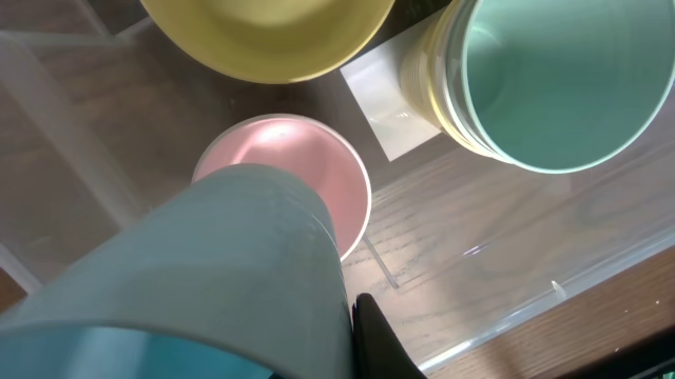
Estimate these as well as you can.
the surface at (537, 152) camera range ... 0.14 m
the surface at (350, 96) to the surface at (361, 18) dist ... 0.06 m
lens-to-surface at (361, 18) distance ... 0.17 m
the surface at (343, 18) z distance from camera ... 0.18 m
